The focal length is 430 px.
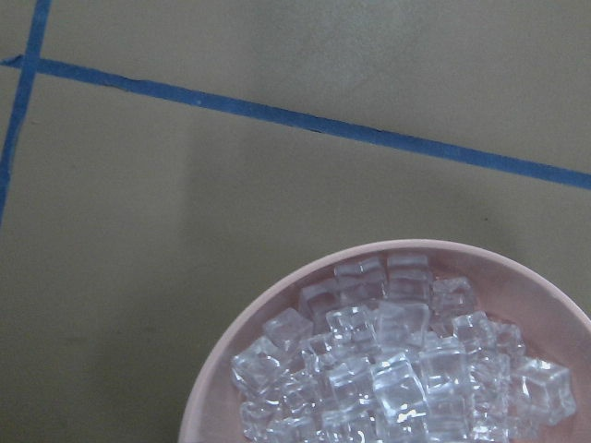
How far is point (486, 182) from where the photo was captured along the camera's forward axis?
281 mm

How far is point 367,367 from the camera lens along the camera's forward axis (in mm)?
222

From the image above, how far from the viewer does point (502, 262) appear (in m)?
0.185

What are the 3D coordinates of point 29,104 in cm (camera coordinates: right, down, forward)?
(-17.6, -7.6, 27.9)

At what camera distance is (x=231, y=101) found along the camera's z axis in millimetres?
280

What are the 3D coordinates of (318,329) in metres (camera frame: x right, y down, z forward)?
(0.012, 0.059, 0.231)

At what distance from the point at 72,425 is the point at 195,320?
108mm

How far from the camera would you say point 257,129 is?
28.0 centimetres

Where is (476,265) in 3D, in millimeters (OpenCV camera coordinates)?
(84, 21, 200)

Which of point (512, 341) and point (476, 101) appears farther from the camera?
point (476, 101)

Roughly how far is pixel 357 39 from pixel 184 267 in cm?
18.8

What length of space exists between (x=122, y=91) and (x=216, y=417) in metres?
0.208

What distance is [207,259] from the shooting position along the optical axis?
28.1 cm

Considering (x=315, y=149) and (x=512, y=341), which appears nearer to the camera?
(x=512, y=341)

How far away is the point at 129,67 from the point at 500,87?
24.3 centimetres

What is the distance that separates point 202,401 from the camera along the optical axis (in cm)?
19.4

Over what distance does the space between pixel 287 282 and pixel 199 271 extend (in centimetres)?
11.5

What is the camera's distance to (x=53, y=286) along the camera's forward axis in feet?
0.922

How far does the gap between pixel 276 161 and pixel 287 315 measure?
0.329 feet

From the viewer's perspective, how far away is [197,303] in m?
0.281
